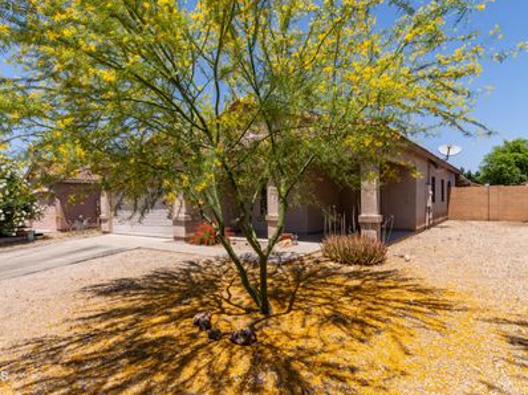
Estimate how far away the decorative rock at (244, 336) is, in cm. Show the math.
Edges: (229, 339), (256, 335)
Actual size ~ 35.0 cm
Size in pixels = sqrt((256 - 229)**2 + (339 - 335)**2) = 27 px
Focal length ~ 350 px
Distance = focal length * actual size / size in pixels = 350 * 35.0 / 27 = 453.7 cm
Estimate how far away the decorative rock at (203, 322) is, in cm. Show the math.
Edges: (192, 321), (211, 321)
Actual size ~ 27.9 cm
Size in pixels = 211 - 192 = 19 px
Distance = focal length * actual size / size in pixels = 350 * 27.9 / 19 = 513.9 cm
